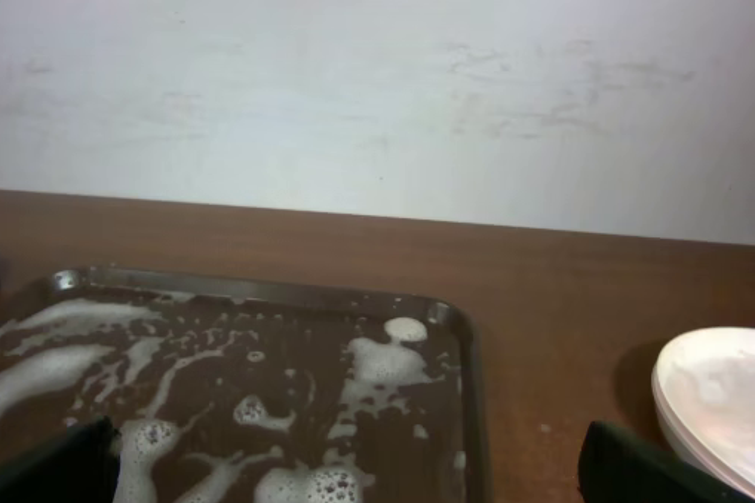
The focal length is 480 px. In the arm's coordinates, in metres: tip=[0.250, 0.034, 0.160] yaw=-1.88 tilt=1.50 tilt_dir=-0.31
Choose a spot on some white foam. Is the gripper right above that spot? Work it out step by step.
White foam: pixel (46, 373)
Going straight down, the gripper lands: below the picture
Error right in the picture ≈ -0.229 m
Error up in the picture ≈ 0.209 m
Picture right, in the arm's axes = (cos(yaw), sin(yaw)) = (cos(-1.88), sin(-1.88)) = (-0.304, -0.953)
Picture up, in the arm's axes = (-sin(yaw), cos(yaw)) = (0.953, -0.304)
Move = error right · picture right + error up · picture up = -0.229 · (-0.304, -0.953) + 0.209 · (0.953, -0.304) = (0.269, 0.155) m
Goal = tip + move = (0.250, 0.034) + (0.269, 0.155) = (0.519, 0.189) m
Length of the move = √(0.269² + 0.155²) = 0.310 m
Lined up (within 0.02 m)? 0.310 ≥ 0.02, so no
